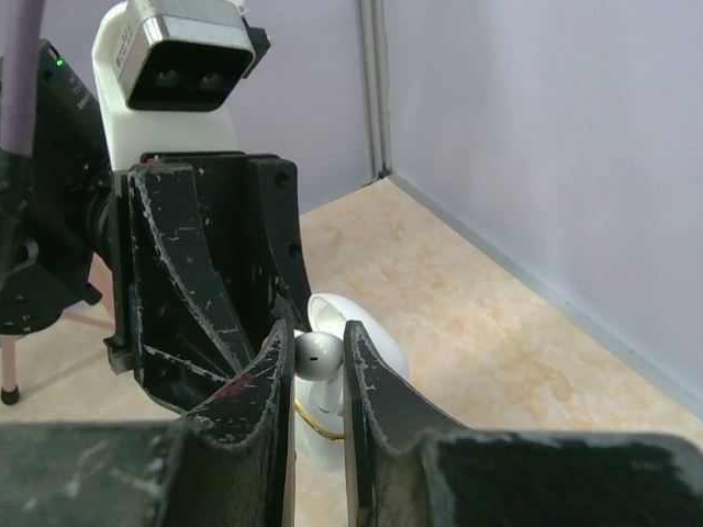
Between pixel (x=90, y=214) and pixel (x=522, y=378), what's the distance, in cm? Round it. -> 47 centimeters
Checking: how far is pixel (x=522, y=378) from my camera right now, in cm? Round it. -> 54 centimeters
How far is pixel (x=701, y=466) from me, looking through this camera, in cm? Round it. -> 3 centimeters
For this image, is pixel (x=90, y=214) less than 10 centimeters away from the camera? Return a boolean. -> false
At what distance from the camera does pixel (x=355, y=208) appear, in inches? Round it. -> 31 inches
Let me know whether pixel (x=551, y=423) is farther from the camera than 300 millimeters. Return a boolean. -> true
